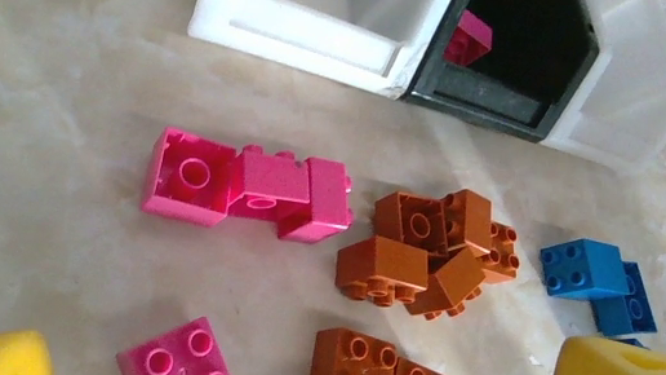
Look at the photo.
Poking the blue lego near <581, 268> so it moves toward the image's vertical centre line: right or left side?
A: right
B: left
A
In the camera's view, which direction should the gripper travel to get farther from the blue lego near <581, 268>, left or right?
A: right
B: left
B
